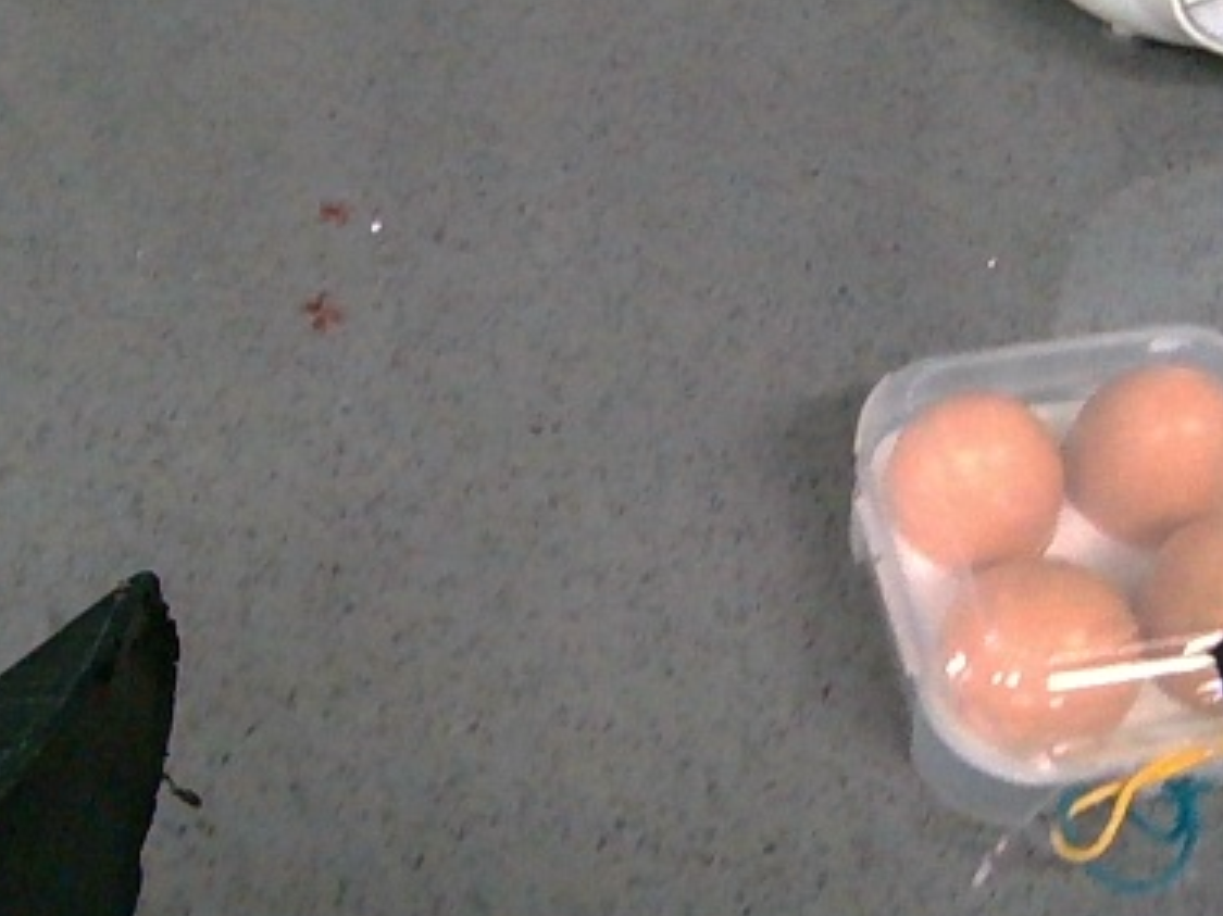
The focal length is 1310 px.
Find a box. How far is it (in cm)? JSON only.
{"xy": [1006, 780], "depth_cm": 27.8}
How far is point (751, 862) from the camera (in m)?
0.298
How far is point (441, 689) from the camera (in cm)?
33.2
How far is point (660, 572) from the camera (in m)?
0.351
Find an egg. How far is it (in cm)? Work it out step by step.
Pixel: (1162, 438)
Edge pixels: (1121, 375), (1188, 520)
Apparent size = √((1188 - 1121)² + (520 - 375)²) = 160 px
True size ≈ 3.7 cm
Depth = focal length × true size / apparent size = 1310 × 3.7 / 160 = 30.3 cm
